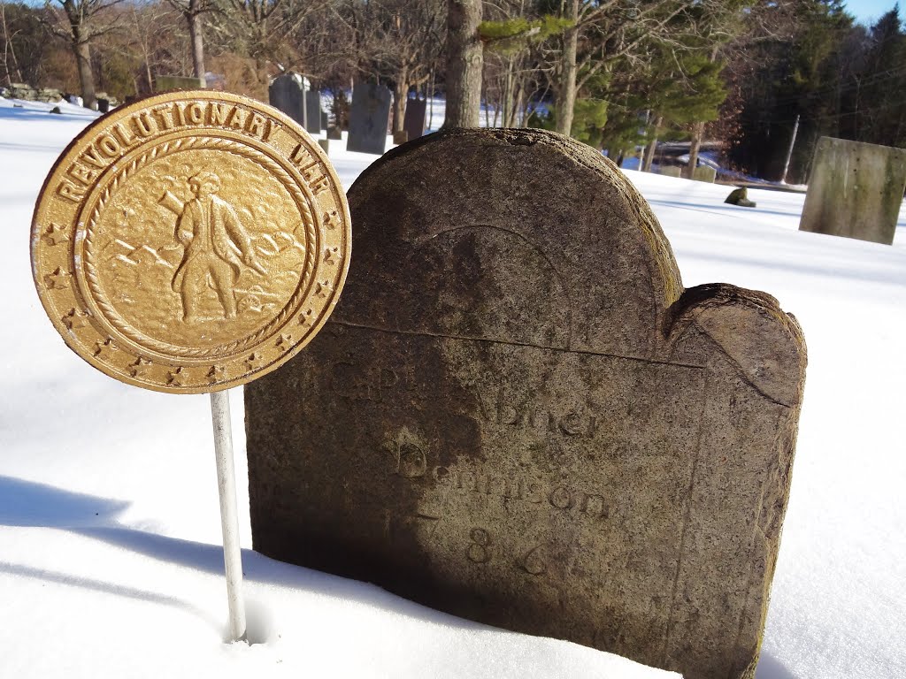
Question: Width across the white metal rod @ (229, 512), please.
Answer: Just about 1.2 cm.

Question: Planning a pinch grasp on the bronze medallion @ (189, 242): how wide is it?
Answer: Something like 19.8 cm.

